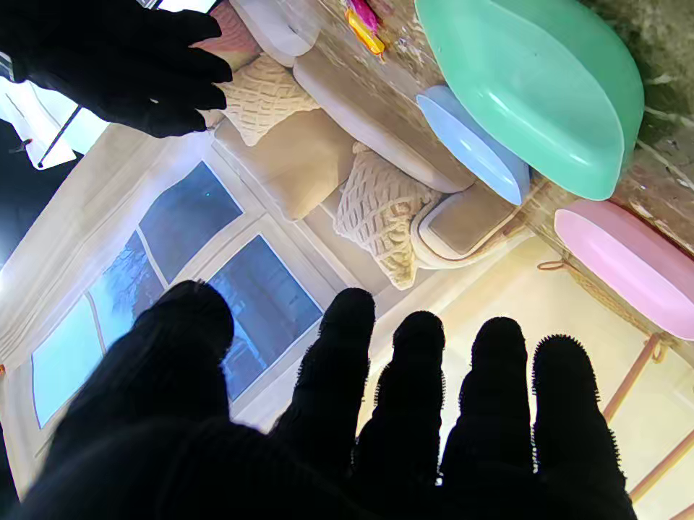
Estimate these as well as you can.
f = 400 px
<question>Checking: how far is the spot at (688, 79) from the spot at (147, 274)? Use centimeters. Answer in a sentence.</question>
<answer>That's roughly 87.6 centimeters.</answer>
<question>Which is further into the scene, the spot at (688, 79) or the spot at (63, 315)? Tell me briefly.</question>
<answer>the spot at (63, 315)</answer>
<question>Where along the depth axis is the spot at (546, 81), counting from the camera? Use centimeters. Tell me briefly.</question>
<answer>Roughly 20.6 centimeters from the viewpoint.</answer>
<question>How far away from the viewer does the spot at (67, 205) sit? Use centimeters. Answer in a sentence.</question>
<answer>Its depth is about 98.6 centimeters.</answer>
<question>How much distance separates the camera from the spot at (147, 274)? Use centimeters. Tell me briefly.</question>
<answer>About 82.7 centimeters.</answer>
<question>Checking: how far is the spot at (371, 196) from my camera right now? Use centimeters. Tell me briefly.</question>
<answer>Somewhere near 70.2 centimeters.</answer>
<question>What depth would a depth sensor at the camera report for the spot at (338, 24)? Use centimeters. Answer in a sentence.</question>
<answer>Its depth is about 47.3 centimeters.</answer>
